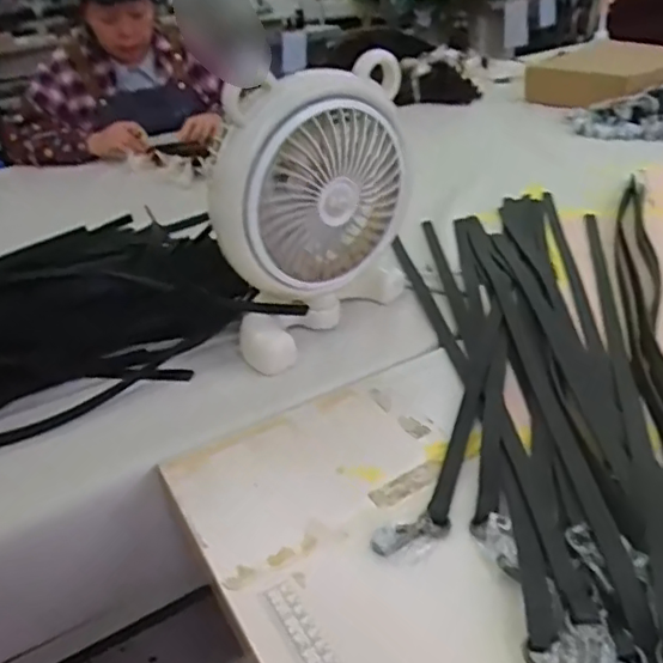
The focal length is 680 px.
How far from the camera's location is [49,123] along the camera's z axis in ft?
5.37

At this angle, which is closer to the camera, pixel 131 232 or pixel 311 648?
pixel 311 648

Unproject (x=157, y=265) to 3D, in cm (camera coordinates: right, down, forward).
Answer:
(-20.4, -7.8, 79.7)

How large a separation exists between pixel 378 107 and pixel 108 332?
371 millimetres

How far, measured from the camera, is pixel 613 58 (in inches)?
69.11

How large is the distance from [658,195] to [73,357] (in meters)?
0.83

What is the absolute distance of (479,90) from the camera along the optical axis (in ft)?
5.80

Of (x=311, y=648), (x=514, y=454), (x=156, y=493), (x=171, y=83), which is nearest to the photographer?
(x=311, y=648)

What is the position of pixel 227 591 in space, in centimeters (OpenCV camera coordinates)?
(-6.8, 17.2, 44.8)

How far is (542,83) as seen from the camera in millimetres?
1554

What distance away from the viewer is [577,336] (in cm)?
64.4

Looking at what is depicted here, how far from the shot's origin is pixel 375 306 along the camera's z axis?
775 millimetres

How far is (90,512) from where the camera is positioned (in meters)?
0.55

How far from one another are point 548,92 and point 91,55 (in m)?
1.11

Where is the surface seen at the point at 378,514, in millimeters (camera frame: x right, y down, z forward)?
(34, 133, 495)

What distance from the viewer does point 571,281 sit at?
0.76 metres

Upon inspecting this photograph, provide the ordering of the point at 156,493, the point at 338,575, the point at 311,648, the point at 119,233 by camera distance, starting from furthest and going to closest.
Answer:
1. the point at 119,233
2. the point at 156,493
3. the point at 338,575
4. the point at 311,648

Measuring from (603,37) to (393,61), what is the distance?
1377mm

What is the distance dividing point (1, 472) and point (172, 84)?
1381 mm

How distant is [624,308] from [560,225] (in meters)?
0.28

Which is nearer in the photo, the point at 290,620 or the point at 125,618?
the point at 290,620

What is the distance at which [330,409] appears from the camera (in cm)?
61.2

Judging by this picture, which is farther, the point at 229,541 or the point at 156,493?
the point at 156,493
